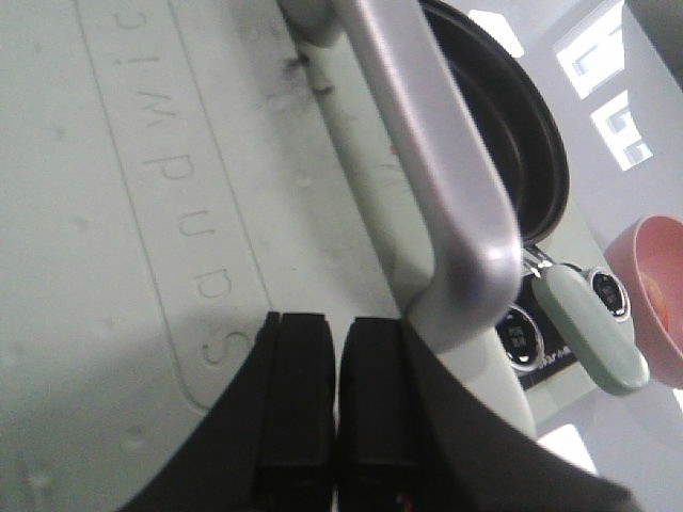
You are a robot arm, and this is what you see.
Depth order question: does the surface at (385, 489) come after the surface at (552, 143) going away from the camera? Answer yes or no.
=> No.
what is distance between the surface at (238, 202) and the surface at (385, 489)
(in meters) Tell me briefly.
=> Close to 0.091 metres.
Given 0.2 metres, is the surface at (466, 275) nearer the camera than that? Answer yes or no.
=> Yes.
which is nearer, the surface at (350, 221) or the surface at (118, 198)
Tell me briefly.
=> Closer: the surface at (118, 198)
